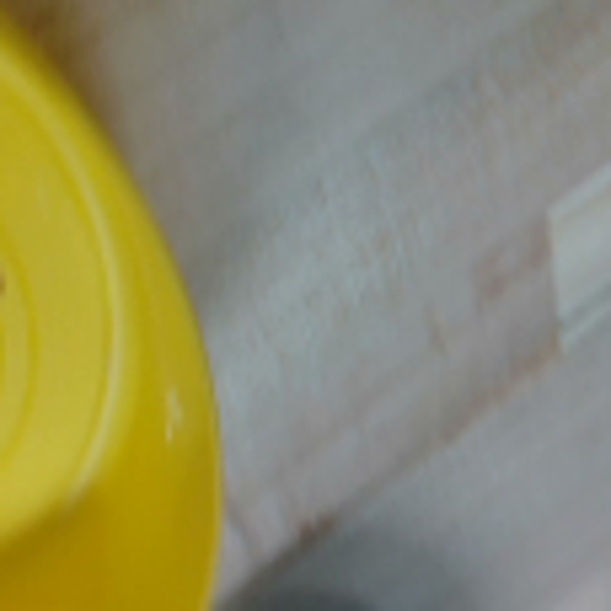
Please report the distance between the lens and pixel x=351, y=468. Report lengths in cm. 17.4cm
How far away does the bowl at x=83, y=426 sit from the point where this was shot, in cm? 13.9cm
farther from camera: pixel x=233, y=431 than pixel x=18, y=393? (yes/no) Yes
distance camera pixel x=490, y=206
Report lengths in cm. 16.0cm
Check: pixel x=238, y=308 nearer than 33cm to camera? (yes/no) Yes
